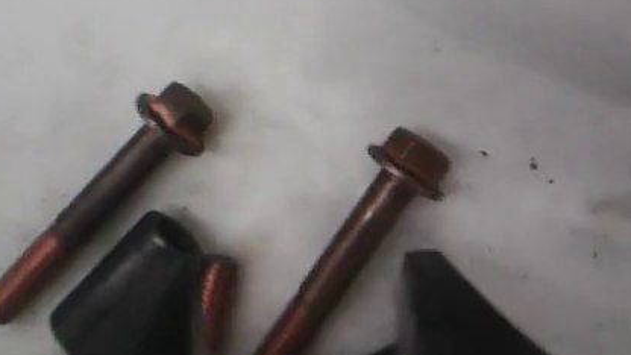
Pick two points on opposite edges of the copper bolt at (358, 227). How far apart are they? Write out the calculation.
Real span: about 6.4 cm
Edges: (255, 350), (430, 143)
Span in the image = sqrt((430 - 255)^2 + (350 - 143)^2) = 271 px
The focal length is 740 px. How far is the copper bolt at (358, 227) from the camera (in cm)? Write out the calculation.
Distance from the camera = focal length * real span / span in the image = 740 * 6.4 / 271 = 17.5 cm
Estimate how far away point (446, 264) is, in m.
0.111
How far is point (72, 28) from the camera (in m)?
0.194
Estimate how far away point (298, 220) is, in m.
0.181
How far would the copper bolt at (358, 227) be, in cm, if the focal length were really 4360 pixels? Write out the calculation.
Distance from the camera = focal length * real span / span in the image = 4360 * 6.4 / 271 = 103.0 cm
